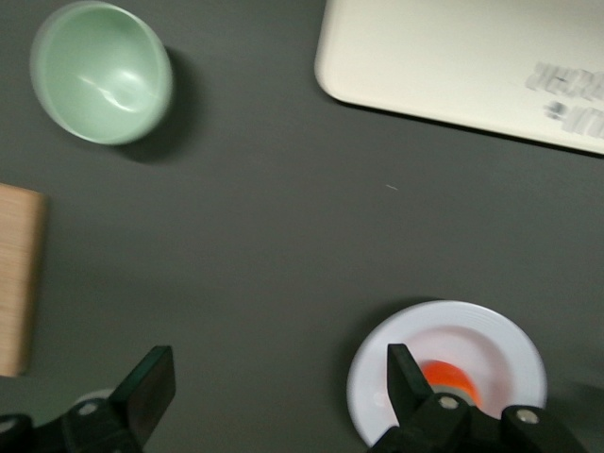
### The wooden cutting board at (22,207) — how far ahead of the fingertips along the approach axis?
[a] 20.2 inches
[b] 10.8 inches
b

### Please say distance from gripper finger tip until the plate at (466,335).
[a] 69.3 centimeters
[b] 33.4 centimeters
b

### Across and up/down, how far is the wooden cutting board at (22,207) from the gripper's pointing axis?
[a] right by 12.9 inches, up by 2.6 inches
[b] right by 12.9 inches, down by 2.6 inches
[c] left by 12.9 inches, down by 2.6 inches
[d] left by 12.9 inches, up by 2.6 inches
d

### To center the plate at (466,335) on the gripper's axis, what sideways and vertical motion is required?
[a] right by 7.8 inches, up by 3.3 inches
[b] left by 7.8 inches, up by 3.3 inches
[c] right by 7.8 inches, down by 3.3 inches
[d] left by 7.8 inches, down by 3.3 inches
c

